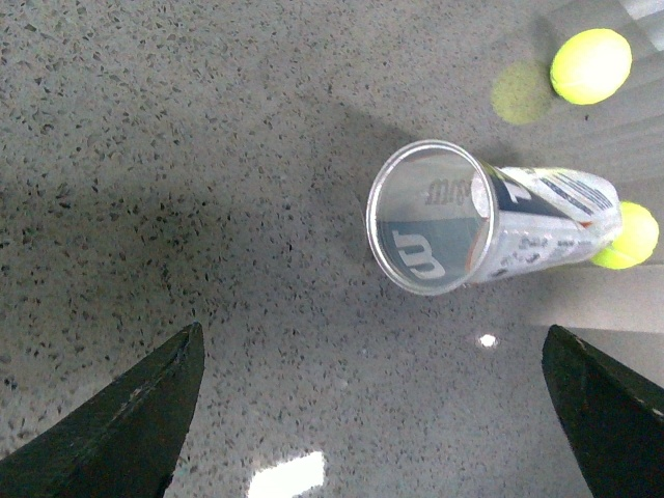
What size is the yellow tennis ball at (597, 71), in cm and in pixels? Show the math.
True size ≈ 6.5 cm
Endpoints: (565, 42), (616, 88)
Size in pixels = √((616 − 565)² + (88 − 42)²) = 69 px
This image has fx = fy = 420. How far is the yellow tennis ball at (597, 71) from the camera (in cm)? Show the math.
Depth = focal length × true size / size in pixels = 420 × 6.5 / 69 = 39.6 cm
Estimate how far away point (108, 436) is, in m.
0.065
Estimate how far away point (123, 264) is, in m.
0.147
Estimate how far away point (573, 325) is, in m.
0.410
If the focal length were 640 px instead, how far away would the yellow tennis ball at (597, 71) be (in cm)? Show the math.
Depth = focal length × true size / size in pixels = 640 × 6.5 / 69 = 60.3 cm
